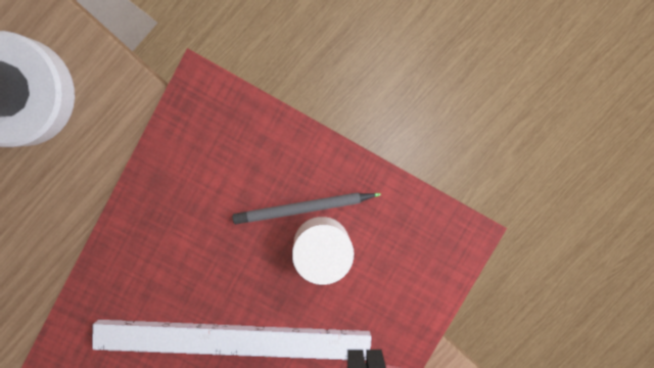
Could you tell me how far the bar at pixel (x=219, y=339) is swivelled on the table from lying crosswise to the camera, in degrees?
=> approx. 4°
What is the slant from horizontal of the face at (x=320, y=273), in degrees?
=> approx. 0°
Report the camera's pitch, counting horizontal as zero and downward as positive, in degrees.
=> approx. 83°
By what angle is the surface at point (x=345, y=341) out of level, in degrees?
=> approx. 0°
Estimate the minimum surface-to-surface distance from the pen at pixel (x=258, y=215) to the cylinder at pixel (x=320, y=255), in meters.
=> approx. 0.007 m
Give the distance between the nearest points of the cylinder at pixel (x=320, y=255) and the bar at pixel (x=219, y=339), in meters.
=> approx. 0.054 m
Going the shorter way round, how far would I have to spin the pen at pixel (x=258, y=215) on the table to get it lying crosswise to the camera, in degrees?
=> approx. 9°
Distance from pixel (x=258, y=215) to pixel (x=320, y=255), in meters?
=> approx. 0.065 m
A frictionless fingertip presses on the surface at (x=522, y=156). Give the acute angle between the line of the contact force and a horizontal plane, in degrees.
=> approx. 90°
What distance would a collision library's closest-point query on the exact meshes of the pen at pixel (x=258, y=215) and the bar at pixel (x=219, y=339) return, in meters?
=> approx. 0.093 m
